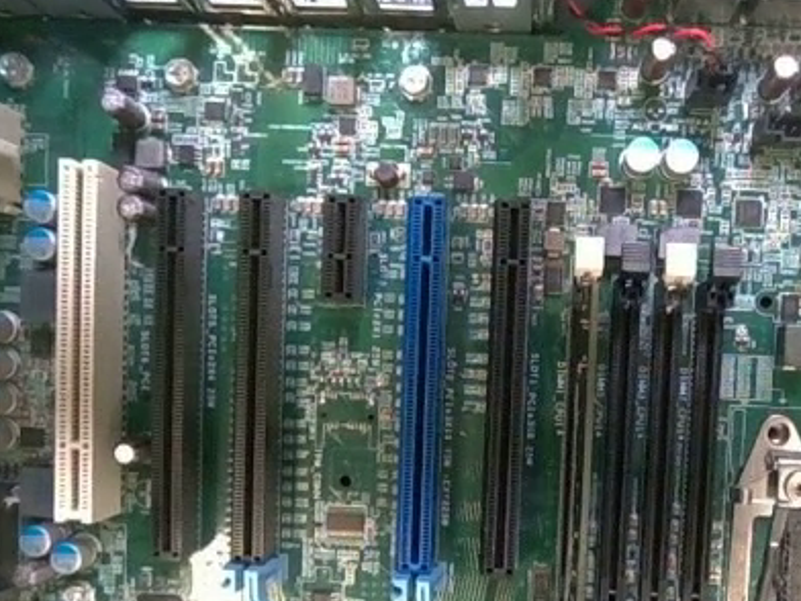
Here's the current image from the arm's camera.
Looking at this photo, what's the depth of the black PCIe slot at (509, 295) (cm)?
19.4
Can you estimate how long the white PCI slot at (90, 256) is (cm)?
8.4
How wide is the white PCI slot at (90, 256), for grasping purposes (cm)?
1.5
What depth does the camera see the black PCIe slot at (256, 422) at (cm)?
19.4
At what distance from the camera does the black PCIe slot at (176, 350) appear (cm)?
19.1
